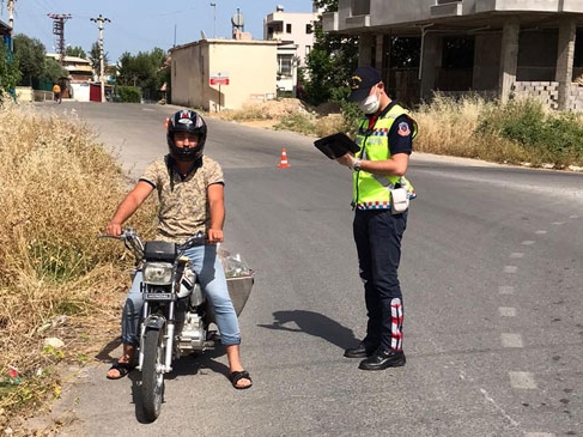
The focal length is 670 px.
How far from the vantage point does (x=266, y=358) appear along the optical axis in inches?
185

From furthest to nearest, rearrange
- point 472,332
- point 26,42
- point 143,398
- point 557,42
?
point 26,42 → point 557,42 → point 472,332 → point 143,398

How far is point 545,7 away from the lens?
2630 centimetres

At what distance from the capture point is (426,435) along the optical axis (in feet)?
11.8

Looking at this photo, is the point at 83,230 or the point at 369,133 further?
the point at 83,230

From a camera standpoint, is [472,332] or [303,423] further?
[472,332]

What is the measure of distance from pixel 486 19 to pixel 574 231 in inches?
871

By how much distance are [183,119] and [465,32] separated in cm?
3140

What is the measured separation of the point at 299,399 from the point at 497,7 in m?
24.9

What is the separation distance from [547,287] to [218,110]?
41.2 m

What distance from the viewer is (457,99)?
30.0m

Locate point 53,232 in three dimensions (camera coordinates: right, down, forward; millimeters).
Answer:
(-2156, 130, 6025)

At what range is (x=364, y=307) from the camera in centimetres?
589

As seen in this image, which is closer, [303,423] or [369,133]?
[303,423]

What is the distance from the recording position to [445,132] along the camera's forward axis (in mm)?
21737

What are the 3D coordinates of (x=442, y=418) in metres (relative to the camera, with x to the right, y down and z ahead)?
(0.84, 1.11, 3.79)

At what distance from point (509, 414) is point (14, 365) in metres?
2.99

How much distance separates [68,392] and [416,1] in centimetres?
2913

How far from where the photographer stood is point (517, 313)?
5641 mm

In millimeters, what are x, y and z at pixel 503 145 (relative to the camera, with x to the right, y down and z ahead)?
(6215, -2144, 20016)

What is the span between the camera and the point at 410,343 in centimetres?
496

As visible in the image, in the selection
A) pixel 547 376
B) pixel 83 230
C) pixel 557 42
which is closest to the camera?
pixel 547 376

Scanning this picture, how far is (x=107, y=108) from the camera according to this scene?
145ft
